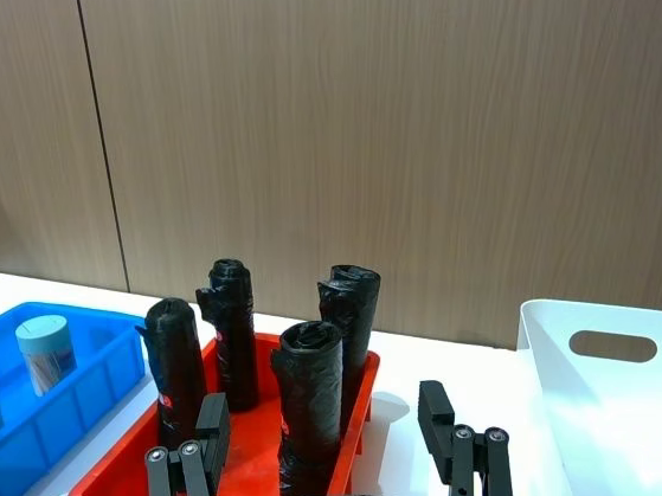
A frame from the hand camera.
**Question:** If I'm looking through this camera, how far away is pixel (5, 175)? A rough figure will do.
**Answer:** About 74 cm.

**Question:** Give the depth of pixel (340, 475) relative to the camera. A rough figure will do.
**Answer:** About 32 cm.

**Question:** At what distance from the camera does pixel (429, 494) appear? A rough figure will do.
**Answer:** About 39 cm.

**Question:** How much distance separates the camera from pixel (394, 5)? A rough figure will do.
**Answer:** About 50 cm.

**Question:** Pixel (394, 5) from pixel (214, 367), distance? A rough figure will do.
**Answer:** About 43 cm.

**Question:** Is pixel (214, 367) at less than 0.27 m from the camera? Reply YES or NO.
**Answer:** NO.

